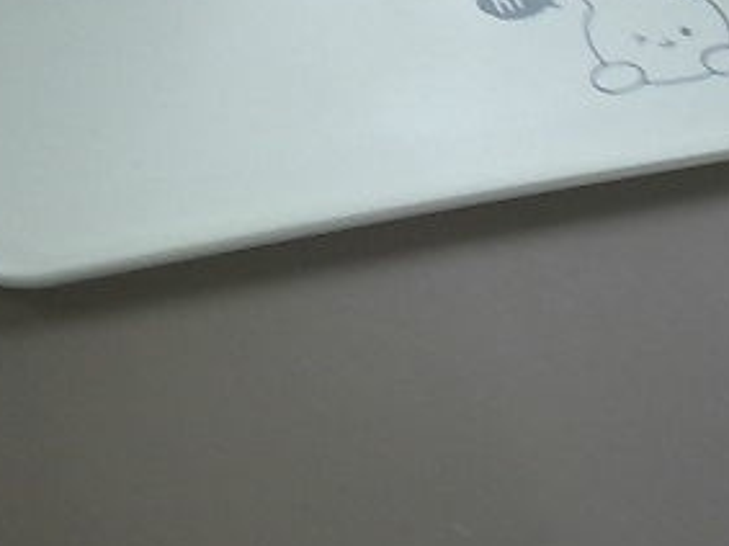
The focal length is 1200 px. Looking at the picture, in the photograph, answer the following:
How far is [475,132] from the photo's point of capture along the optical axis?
37.8 centimetres

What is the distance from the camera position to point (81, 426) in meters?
0.324

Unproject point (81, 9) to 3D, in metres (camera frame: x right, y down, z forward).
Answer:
(-0.091, -0.085, 0.388)

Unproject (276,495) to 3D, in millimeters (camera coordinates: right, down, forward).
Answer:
(-23, 59, 320)

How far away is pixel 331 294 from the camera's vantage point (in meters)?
0.350

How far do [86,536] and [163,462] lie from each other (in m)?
0.027

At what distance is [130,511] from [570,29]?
0.214 meters

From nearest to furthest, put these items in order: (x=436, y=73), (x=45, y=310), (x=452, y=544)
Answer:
(x=452, y=544), (x=45, y=310), (x=436, y=73)

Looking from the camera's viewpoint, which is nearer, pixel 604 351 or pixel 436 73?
pixel 604 351

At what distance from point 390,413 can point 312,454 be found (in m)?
0.025

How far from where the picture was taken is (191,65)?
381 millimetres

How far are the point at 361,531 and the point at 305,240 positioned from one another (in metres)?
0.089

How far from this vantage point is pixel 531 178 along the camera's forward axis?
0.364 metres

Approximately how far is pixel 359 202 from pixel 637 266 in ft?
0.287

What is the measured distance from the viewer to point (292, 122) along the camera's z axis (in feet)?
1.229

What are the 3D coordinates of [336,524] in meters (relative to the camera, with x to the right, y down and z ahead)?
(-0.007, 0.066, 0.318)

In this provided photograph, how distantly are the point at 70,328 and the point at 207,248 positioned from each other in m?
0.043

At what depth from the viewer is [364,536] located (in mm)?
317

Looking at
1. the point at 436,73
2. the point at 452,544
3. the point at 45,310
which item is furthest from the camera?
the point at 436,73

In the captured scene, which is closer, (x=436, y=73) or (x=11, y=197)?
(x=11, y=197)

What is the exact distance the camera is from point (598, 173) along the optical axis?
0.368 m

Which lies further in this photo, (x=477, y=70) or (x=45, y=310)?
(x=477, y=70)

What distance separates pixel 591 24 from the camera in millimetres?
406
